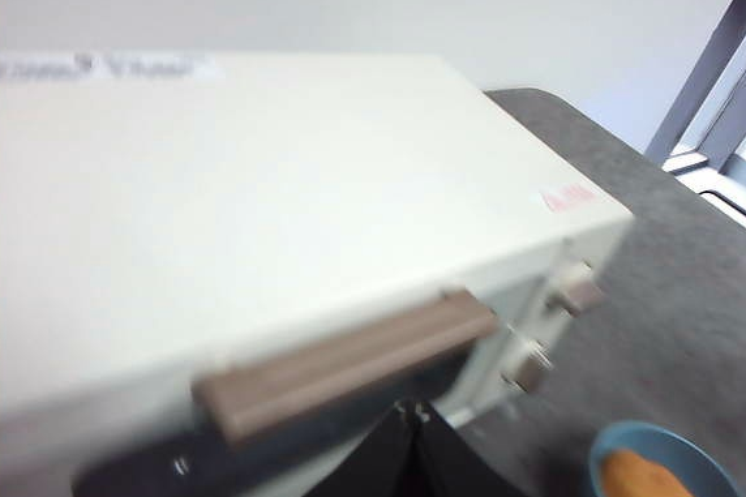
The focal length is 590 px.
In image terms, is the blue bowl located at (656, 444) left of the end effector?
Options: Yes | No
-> No
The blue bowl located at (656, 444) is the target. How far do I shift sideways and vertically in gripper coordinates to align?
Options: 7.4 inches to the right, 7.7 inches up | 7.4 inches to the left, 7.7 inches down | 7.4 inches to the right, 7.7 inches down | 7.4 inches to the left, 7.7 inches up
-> 7.4 inches to the right, 7.7 inches down
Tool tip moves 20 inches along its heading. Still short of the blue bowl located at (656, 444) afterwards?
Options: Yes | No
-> No
